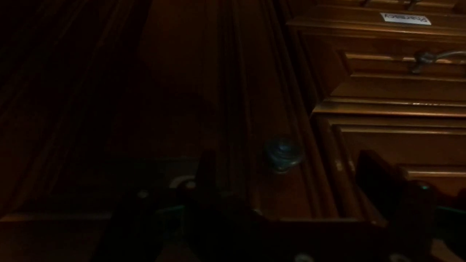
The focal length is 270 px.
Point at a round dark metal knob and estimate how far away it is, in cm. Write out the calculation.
Pixel: (282, 149)
Edges: (266, 162), (297, 144)
Size in pixels = √((297 − 266)² + (162 − 144)²) = 36 px
True size ≈ 2.5 cm
Depth = focal length × true size ÷ size in pixels = 270 × 2.5 ÷ 36 = 18.8 cm
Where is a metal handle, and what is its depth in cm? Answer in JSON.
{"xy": [426, 57], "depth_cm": 29.9}
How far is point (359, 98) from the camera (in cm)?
26.7
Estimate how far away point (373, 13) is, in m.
0.395
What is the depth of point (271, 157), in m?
0.186
